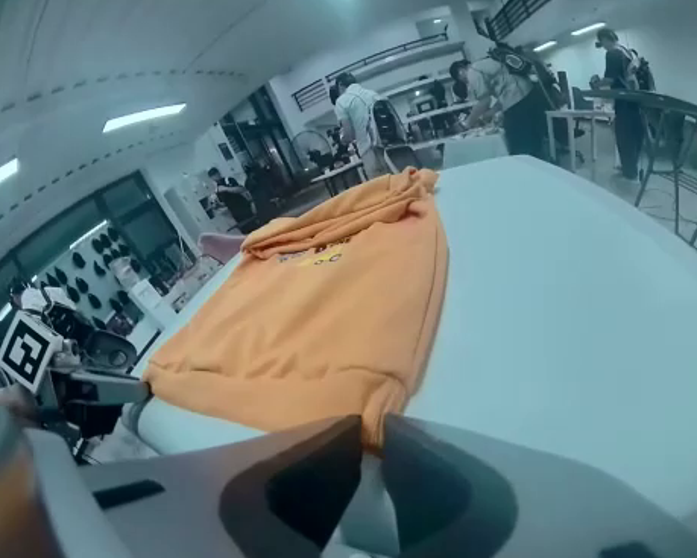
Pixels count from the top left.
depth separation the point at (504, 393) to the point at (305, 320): 11.3 centimeters
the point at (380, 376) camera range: 12.5 centimeters
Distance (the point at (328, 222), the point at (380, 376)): 29.4 centimeters
